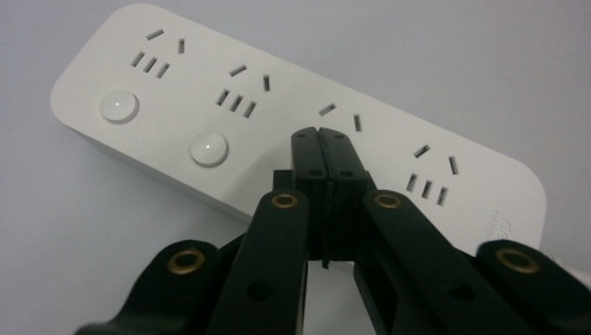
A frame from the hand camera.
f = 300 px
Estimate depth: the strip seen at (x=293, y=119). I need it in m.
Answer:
About 0.125 m.
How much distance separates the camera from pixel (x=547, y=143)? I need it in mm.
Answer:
About 160 mm.
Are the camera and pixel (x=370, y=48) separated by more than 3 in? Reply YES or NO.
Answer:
YES.
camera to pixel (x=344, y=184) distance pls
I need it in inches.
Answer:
About 3.1 in.
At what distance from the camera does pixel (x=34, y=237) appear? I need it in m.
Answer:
About 0.137 m.
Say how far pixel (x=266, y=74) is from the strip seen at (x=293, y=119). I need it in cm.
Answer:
About 2.4 cm.
